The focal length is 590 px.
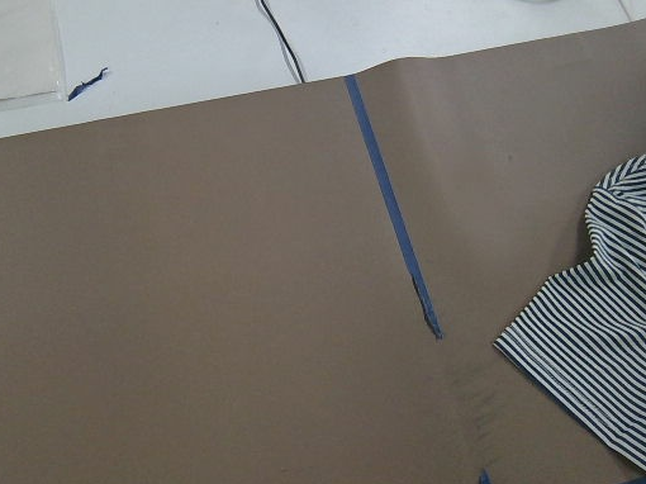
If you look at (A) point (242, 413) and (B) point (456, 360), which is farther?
(B) point (456, 360)

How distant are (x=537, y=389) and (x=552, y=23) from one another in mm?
480

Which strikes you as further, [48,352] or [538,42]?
[538,42]

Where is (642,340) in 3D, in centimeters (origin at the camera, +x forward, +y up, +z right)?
(49.7, -8.1, 26.2)

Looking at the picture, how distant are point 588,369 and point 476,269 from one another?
0.385 feet

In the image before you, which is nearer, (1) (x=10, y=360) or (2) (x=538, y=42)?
(1) (x=10, y=360)

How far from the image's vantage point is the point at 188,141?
512mm

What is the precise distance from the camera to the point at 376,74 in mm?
554

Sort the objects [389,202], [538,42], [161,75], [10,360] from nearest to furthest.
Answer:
[10,360]
[389,202]
[538,42]
[161,75]

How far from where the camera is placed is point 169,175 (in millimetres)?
499

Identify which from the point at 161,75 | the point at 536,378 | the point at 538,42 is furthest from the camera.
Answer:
the point at 161,75

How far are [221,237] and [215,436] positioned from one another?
6.20 inches

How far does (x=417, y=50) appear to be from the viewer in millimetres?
703

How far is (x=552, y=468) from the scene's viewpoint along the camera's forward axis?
1.494 ft

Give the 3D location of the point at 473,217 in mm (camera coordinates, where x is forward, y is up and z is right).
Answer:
(519, 21, 130)

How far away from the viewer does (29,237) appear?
46.7 centimetres

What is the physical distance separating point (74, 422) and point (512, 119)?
455 millimetres

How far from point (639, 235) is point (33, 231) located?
1.672 ft

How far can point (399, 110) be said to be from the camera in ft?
1.790

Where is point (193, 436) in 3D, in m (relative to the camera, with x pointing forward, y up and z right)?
(0.431, -0.144, -0.096)

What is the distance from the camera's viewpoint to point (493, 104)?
1.838 ft

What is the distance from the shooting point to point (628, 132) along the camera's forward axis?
0.568m
